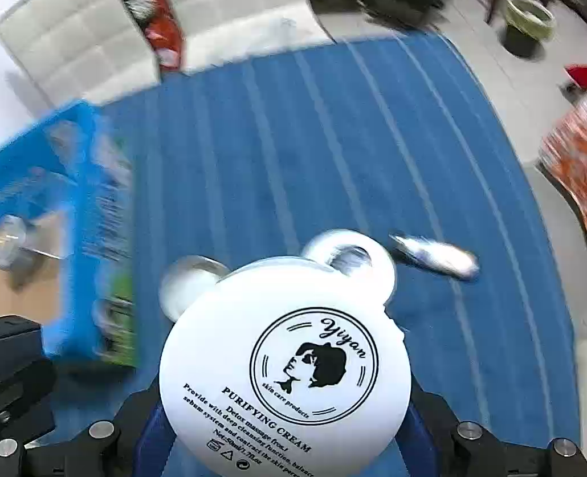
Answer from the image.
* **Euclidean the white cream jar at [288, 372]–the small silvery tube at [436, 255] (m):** 0.23
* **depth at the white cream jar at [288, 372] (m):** 0.08
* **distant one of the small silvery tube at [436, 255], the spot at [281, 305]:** small silvery tube at [436, 255]
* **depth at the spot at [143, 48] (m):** 0.86
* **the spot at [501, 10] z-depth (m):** 1.33
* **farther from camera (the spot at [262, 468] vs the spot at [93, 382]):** spot at [93, 382]
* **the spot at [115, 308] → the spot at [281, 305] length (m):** 0.24
